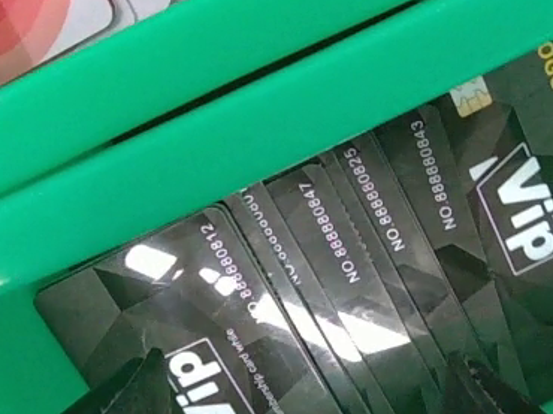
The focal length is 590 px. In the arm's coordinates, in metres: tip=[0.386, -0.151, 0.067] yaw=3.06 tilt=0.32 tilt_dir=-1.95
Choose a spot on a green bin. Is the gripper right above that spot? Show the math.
Green bin: pixel (272, 76)
Spot straight below the gripper: (289, 300)
Offset right in the image: about -0.006 m
Offset up in the image: about 0.049 m
Image right, in the arm's axes = (cos(yaw), sin(yaw)) = (cos(3.06), sin(3.06)) = (-0.997, 0.082)
Image up, in the arm's axes = (-sin(yaw), cos(yaw)) = (-0.082, -0.997)
Move = offset right * image right + offset up * image up = -0.006 * (-0.997, 0.082) + 0.049 * (-0.082, -0.997) = (0.002, -0.049) m
Goal = tip + move = (0.386, -0.151) + (0.002, -0.049) = (0.388, -0.200) m
Distance to move = sqrt(0.002^2 + (-0.049)^2) = 0.049 m
Lined up (within 0.02 m)? 0.049 >= 0.02, so no
